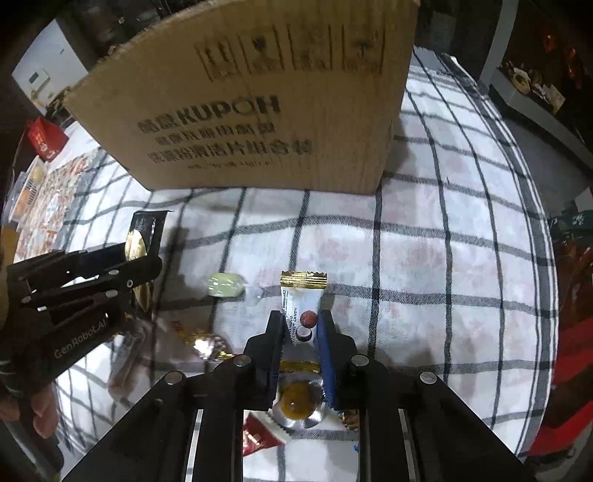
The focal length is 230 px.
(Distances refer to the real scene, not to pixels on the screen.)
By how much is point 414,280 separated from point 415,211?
0.192 ft

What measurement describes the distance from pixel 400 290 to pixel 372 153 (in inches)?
3.76

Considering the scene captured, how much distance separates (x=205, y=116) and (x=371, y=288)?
0.156m

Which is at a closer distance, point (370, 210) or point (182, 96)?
point (182, 96)

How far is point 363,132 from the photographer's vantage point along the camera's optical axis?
11.1 centimetres

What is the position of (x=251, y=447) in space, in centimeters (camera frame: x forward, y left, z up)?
(11.1, 3.3, -12.9)

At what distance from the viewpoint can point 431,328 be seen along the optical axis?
14.0 cm

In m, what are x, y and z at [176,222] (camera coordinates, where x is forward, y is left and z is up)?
(0.191, 0.115, 0.031)

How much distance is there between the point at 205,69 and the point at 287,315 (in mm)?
135

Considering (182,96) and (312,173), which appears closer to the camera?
(182,96)

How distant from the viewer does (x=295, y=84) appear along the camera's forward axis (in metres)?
0.086

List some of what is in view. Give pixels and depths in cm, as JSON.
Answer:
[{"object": "red sachet", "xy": [256, 438], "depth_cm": 11.4}, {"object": "cardboard box", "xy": [252, 104], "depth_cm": 10.0}, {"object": "checked cloth", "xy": [445, 260], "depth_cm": 15.4}, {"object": "amber jelly cup", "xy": [298, 402], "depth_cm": 12.5}, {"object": "pale green wrapped sweet", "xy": [222, 284], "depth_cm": 15.8}]

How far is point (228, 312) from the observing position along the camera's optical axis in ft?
0.527

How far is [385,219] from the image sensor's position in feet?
0.556

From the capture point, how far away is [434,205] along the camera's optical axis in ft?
0.552

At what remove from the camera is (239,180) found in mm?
177

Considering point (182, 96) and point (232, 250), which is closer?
point (182, 96)

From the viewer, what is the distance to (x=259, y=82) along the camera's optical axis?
85 millimetres
